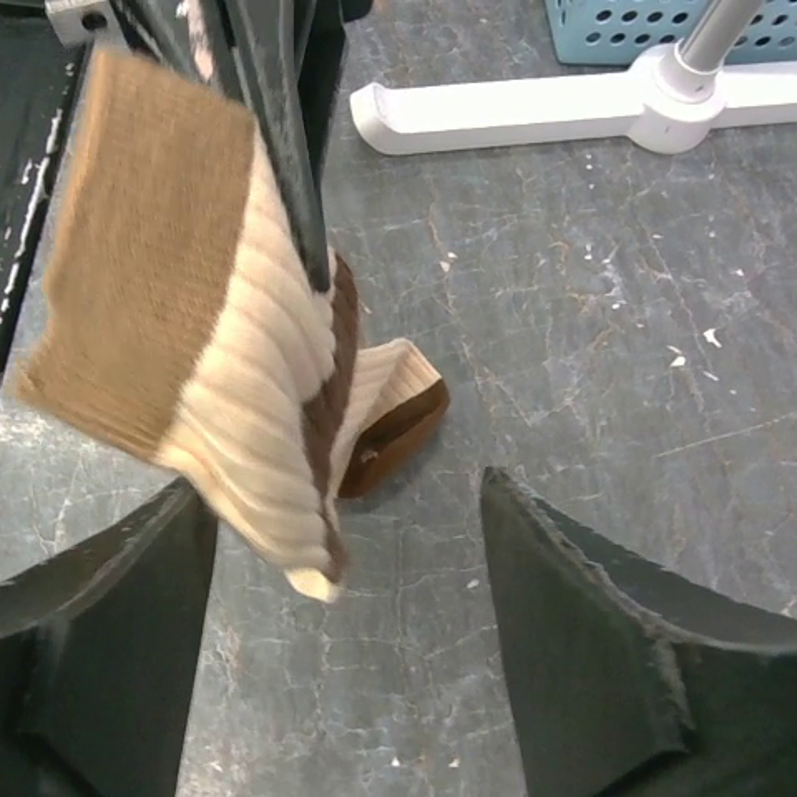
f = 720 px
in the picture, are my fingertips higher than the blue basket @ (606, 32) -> no
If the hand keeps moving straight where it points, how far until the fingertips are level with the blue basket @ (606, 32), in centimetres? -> 33.8
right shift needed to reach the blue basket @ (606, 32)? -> yes
